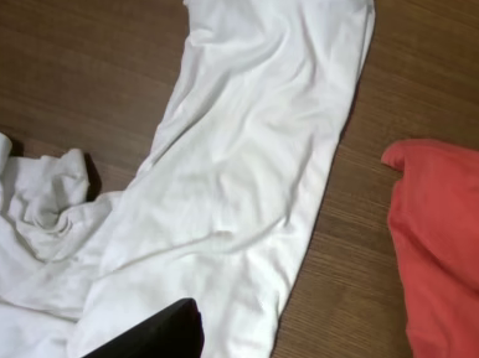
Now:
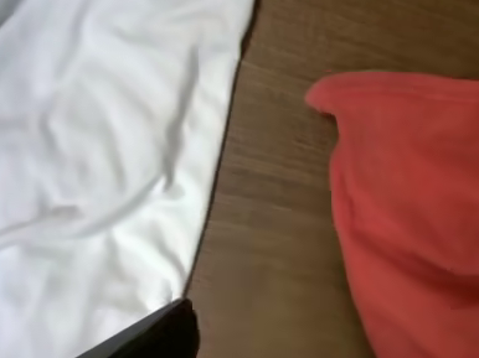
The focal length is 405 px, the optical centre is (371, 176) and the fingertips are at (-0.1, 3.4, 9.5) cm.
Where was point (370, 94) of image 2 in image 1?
[427, 152]
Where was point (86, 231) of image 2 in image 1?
[233, 248]
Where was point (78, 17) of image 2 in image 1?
[244, 115]
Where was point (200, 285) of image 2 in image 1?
[300, 296]
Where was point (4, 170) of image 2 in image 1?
[192, 205]
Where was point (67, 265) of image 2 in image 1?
[218, 271]
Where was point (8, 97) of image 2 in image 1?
[198, 162]
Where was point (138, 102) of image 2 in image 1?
[274, 168]
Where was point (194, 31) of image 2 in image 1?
[312, 125]
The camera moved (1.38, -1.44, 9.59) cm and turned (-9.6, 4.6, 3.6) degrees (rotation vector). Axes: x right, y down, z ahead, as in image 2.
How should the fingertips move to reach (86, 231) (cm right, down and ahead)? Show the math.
Same point in image 1: (233, 248)
Lens distortion: small
With the camera's turn undone = (233, 248) rotated by (9.6, -4.6, -3.6) degrees = (201, 190)
Parallax in x = 201 - 86 = 115 px
Pixels from centre = 201 - 371 = -170 px
Depth = (focal length × move right - pixels from centre × move ahead) / parallax = (405 × 1.38 - (-170) × 9.59) / 115 = (558.9 - (-1630.3)) / 115 = 2189.2 / 115 = 19.0 cm
Right of the camera ≈ -13.6 cm
Down from the camera ≈ 2.6 cm
Offset = (right, down, depth) - fingertips = (-13.6, 2.6, 19.0) - (-0.1, 3.4, 9.5) = (-13.5, -0.8, 9.5) cm
Between the fingers? no
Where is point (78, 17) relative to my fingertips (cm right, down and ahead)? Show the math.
Same point in image 1: (244, 115)
Lens distortion: small
With the camera's turn undone = (244, 115) rotated by (9.6, -4.6, -3.6) degrees = (195, 50)
Parallax in x = 195 - 78 = 117 px
Pixels from centre = 195 - 371 = -176 px
Depth = (focal length × move right - pixels from centre × move ahead) / parallax = (405 × 1.38 - (-176) × 9.59) / 117 = (558.9 - (-1687.84)) / 117 = 2246.74 / 117 = 19.2 cm
Right of the camera ≈ -14.1 cm
Down from the camera ≈ -7.7 cm
Offset = (right, down, depth) - fingertips = (-14.1, -7.7, 19.2) - (-0.1, 3.4, 9.5) = (-14.0, -11.1, 9.7) cm
Between the fingers? no
